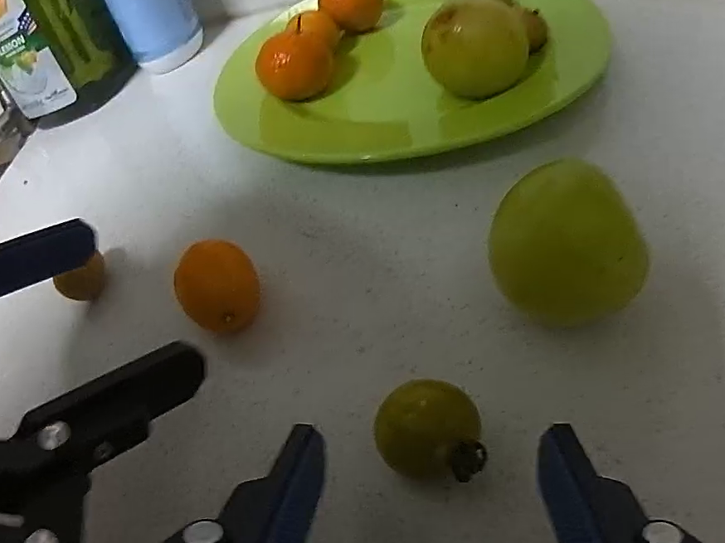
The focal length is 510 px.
The real width of the green tomato located at x=425, y=429 is roughly 1.1 inches.
By my estimate, the lime green plate is 9.3 inches from the camera.
The z-distance from the camera to the green tomato located at x=425, y=429 is 5.0 inches.
